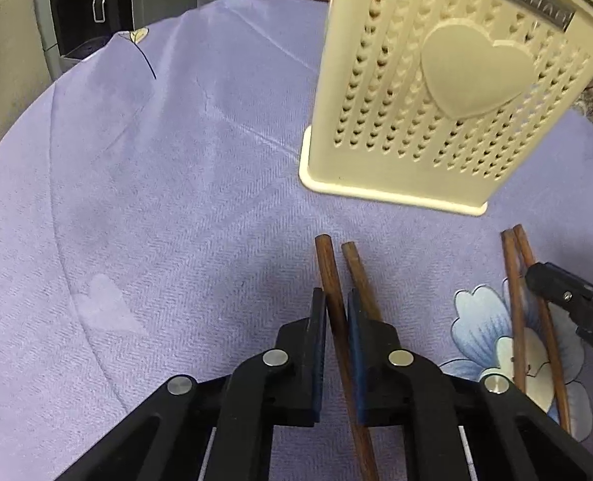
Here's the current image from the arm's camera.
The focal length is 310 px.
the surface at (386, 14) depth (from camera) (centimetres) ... 9.0
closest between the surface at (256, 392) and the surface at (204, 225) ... surface at (256, 392)
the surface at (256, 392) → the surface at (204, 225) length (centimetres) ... 11.2
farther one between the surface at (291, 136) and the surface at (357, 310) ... surface at (291, 136)
